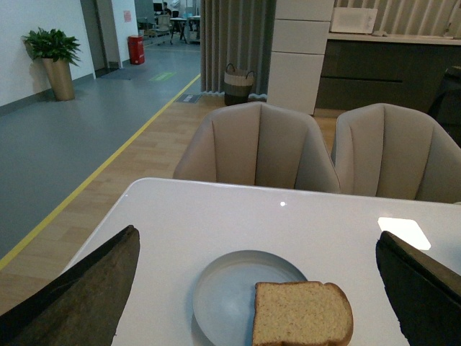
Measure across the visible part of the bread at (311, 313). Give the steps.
Real size: about 13.9 cm
Endpoints: (255, 313), (351, 313)
Apparent size = 351 - 255 = 96 px
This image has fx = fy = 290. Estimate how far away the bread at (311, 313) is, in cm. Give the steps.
Distance = focal length * real size / apparent size = 290 * 13.9 / 96 = 42.0 cm
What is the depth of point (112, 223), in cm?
65.1
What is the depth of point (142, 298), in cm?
47.8
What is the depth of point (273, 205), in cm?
73.5
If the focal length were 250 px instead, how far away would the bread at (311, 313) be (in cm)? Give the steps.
Distance = focal length * real size / apparent size = 250 * 13.9 / 96 = 36.2 cm
